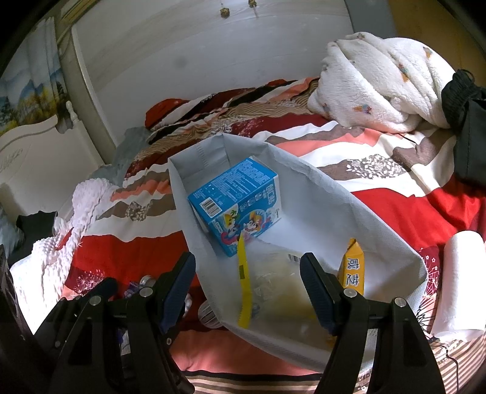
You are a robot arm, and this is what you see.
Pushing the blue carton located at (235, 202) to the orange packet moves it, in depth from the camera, closer
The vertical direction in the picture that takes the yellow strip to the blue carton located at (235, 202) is up.
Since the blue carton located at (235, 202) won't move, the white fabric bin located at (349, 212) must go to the left in the image to meet it.
